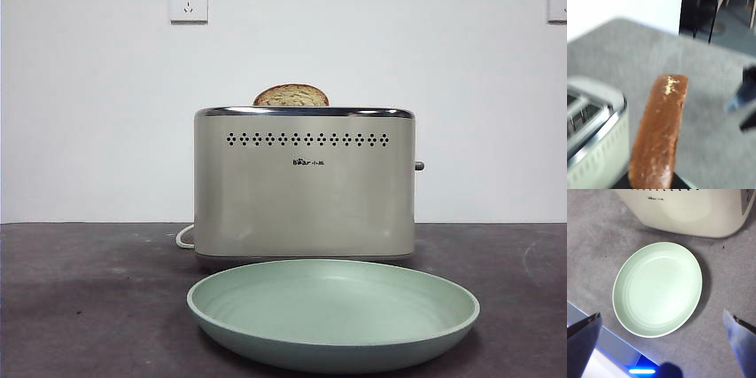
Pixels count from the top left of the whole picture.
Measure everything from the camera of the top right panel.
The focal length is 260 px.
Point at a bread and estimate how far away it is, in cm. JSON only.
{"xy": [657, 148], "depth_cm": 9.6}
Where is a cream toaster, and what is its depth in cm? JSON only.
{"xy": [570, 170], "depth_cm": 37.4}
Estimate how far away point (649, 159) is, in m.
0.094
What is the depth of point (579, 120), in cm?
45.6
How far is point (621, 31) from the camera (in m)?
1.067
